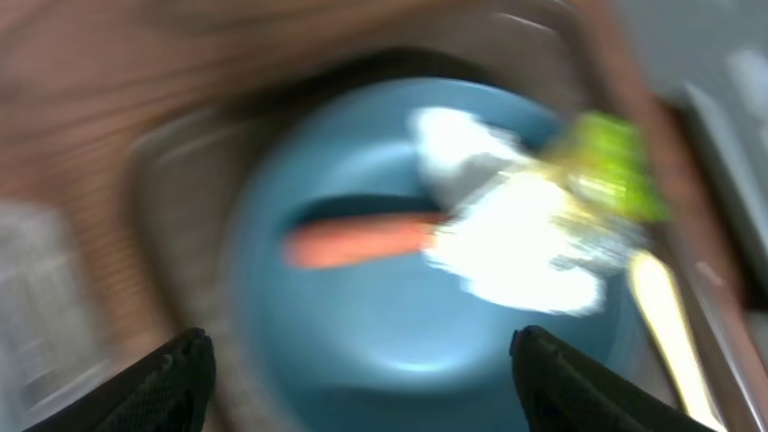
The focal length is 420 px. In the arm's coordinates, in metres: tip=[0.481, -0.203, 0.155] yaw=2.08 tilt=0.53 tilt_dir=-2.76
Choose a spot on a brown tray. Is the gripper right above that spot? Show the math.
Brown tray: at (503, 40)
Going straight down, the gripper lands at: (338, 276)
Gap right in the picture ≈ 0.102 m
Gap up in the picture ≈ 0.148 m
Picture right, in the arm's axes = (cos(yaw), sin(yaw)) = (cos(2.08), sin(2.08)) = (-0.487, 0.873)
Picture up, in the arm's axes = (-sin(yaw), cos(yaw)) = (-0.873, -0.487)
Move = gap right × picture right + gap up × picture up = 0.102 × (-0.487, 0.873) + 0.148 × (-0.873, -0.487) = (-0.179, 0.017) m
New position = tip + move = (0.481, -0.203) + (-0.179, 0.017) = (0.302, -0.186) m
Distance to move = √((-0.179)² + 0.017²) = 0.180 m
Lined up (within 0.02 m)? 0.180 ≥ 0.02, so no
